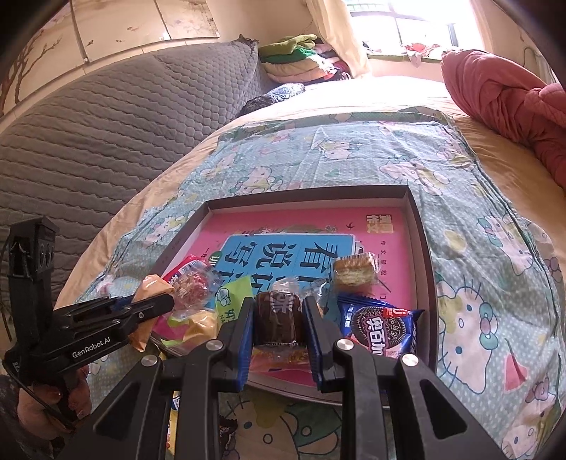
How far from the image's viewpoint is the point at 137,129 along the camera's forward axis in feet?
1.898

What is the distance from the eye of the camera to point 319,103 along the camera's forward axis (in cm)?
73.9

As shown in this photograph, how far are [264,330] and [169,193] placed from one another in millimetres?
512

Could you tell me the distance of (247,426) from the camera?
0.401ft

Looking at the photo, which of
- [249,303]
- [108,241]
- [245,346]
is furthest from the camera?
[108,241]

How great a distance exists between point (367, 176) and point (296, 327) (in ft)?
0.921

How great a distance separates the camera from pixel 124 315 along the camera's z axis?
0.434 feet

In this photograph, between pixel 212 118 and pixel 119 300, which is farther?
pixel 212 118

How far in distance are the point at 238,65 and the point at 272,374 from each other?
1.584 metres

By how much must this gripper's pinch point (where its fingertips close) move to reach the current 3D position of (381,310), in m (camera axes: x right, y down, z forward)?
(0.070, 0.008, 0.009)

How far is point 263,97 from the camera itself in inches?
39.30

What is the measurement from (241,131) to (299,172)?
0.392 meters

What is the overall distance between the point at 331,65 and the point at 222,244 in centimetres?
186.1

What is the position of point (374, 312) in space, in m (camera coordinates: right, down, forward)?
(0.066, 0.046, 0.139)

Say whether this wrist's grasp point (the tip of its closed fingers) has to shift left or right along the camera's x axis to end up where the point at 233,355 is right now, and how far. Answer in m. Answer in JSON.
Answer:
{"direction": "left", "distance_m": 0.019}

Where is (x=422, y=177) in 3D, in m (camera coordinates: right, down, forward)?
(0.215, -0.106, 0.266)

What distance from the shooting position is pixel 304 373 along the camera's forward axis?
133mm

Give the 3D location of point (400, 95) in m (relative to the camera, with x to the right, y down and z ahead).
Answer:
(0.484, -0.615, 0.615)

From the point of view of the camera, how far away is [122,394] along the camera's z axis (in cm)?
4.5

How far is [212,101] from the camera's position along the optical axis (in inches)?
34.89

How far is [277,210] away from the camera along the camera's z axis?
0.301 meters

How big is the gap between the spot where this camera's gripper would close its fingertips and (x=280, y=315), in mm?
28

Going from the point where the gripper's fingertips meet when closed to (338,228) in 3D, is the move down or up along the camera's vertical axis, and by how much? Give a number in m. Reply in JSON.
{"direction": "up", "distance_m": 0.059}

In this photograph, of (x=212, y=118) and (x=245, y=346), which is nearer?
(x=245, y=346)

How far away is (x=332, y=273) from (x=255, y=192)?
235 mm

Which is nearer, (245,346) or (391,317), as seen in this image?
(245,346)

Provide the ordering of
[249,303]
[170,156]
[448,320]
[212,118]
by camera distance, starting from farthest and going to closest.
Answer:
1. [212,118]
2. [170,156]
3. [448,320]
4. [249,303]
